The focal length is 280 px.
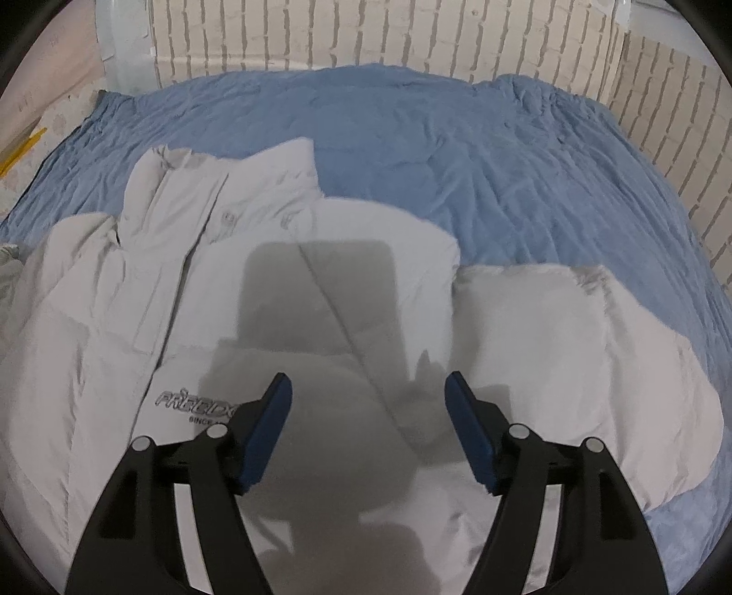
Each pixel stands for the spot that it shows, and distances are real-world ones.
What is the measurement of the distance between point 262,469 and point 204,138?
0.48 m

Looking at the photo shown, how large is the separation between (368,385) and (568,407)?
10.7 centimetres

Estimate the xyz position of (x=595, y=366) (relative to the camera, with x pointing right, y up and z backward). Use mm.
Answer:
(130, -35, -118)

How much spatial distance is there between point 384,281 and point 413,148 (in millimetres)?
246

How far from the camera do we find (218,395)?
0.12 meters

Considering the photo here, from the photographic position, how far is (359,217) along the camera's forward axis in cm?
19.9

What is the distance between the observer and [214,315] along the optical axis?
5.87 inches

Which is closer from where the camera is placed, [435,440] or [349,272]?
[435,440]

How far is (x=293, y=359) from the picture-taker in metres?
0.14

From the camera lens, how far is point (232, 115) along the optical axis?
395 millimetres

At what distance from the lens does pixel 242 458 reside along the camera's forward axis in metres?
0.06

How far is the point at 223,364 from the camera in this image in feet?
0.43

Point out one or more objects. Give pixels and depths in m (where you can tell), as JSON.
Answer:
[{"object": "brick-pattern wall", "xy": [366, 36]}, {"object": "yellow strip", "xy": [20, 153]}, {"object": "pale grey padded jacket", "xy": [320, 284], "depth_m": 0.170}, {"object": "blue bed sheet", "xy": [457, 137], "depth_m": 0.363}]

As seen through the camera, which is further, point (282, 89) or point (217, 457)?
point (282, 89)

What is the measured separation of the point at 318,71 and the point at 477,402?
886mm

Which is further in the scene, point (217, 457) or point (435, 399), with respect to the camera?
point (435, 399)

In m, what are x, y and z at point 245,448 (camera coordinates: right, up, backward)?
(-0.034, -0.041, -0.067)

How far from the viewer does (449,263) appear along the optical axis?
193mm
